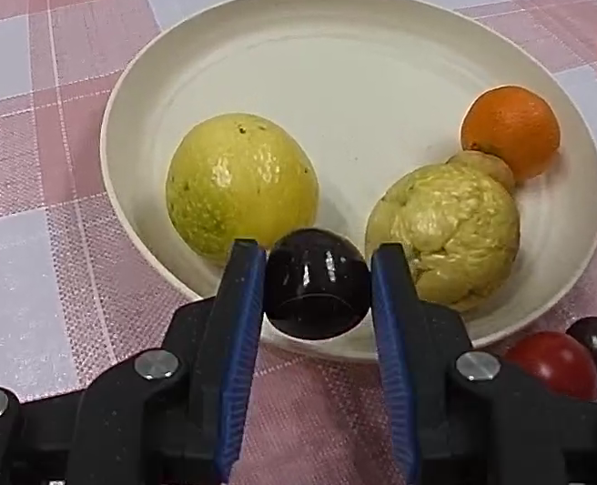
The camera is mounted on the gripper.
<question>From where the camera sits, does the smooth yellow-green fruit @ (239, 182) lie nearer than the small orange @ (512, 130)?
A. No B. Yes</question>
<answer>B.</answer>
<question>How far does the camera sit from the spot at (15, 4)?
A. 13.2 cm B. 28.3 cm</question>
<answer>B.</answer>
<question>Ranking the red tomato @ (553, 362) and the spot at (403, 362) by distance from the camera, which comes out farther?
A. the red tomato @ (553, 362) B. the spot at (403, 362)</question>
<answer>A.</answer>
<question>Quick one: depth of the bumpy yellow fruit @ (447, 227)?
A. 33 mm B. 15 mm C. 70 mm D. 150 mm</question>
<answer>D.</answer>
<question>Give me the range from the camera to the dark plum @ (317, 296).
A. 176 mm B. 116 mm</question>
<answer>B.</answer>
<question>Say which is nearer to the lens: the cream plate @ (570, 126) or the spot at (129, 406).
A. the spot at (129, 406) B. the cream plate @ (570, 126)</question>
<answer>A.</answer>
